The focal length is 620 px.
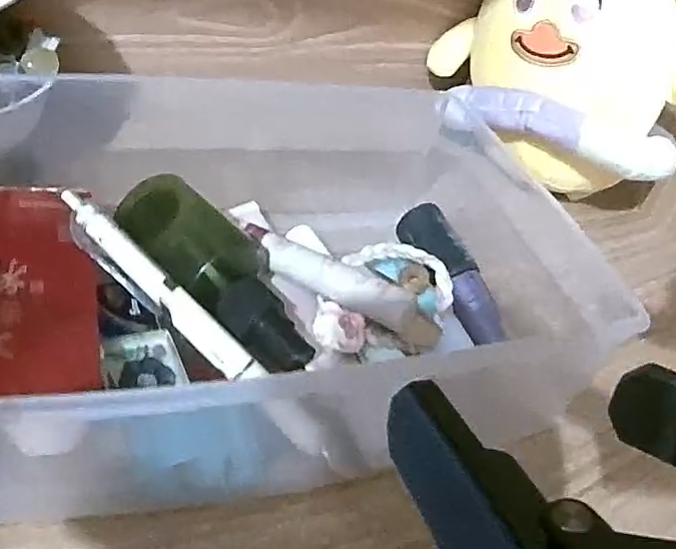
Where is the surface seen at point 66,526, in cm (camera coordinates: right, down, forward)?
(-8.1, 8.3, 17.1)

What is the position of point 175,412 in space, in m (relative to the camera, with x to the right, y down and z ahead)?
(-0.036, 0.032, 0.136)

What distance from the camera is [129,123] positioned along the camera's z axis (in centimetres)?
24.9

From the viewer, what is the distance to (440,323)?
26.3 cm

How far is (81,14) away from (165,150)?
0.412ft

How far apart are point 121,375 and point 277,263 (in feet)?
0.27

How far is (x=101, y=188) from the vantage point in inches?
10.52

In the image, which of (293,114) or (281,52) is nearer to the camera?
(293,114)

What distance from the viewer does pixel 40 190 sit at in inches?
9.09

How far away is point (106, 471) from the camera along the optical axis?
0.496ft

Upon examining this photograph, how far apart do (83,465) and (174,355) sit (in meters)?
0.07

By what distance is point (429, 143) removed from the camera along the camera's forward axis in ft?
1.07

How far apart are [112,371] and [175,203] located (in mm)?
70

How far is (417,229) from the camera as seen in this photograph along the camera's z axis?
30.1 centimetres

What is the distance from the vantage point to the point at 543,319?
264 mm

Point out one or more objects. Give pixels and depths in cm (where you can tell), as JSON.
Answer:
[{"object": "dark green bottle", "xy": [189, 235], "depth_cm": 22.0}, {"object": "clear plastic bin", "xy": [515, 195]}, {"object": "white pen", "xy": [164, 286], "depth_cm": 20.9}, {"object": "red packet", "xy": [14, 306], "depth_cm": 18.4}]

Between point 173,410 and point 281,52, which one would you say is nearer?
point 173,410

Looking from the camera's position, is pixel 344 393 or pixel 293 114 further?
pixel 293 114
